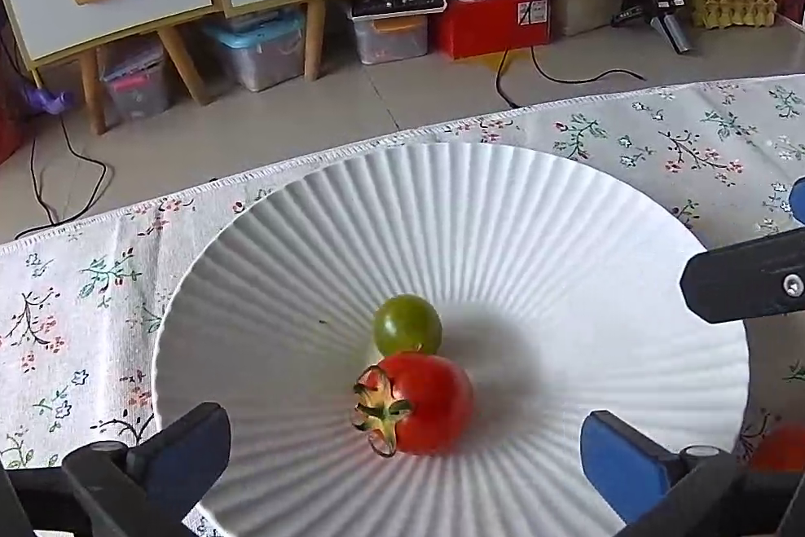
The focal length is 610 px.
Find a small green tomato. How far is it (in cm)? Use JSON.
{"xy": [408, 325], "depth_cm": 22.5}
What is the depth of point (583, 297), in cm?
24.0
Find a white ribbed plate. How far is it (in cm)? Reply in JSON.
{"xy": [587, 239], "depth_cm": 25.1}
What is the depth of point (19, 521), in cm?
6.6
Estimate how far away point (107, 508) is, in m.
0.075
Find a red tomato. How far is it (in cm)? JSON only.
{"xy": [424, 413], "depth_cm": 19.0}
